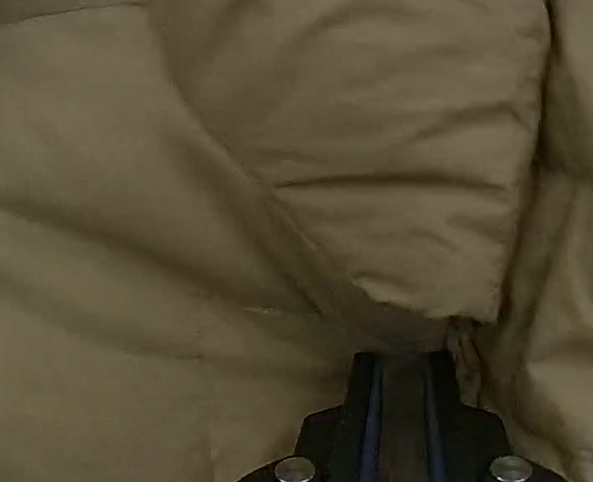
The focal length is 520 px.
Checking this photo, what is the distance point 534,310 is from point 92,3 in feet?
0.453

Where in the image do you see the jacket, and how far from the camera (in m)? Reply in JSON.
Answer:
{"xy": [332, 45], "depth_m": 0.090}

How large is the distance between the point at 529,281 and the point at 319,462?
0.171ft

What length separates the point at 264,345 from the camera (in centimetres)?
12.4

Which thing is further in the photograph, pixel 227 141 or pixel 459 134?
pixel 227 141

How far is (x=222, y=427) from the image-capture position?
0.422ft

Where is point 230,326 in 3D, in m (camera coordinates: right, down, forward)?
(-0.017, 0.021, 0.126)

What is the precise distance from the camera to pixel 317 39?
9.1cm

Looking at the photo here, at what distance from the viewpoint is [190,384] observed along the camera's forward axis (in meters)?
0.129

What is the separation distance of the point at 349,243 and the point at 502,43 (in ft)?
0.157

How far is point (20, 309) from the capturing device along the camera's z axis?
13.6 cm

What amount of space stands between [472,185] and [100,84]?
95 millimetres

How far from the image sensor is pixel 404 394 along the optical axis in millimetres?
114

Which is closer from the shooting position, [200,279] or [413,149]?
[413,149]

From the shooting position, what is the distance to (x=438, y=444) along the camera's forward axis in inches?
3.24

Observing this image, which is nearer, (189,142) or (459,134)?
(459,134)

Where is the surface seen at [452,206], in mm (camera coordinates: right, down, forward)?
(29, -6, 92)

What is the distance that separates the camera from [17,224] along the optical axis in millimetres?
138
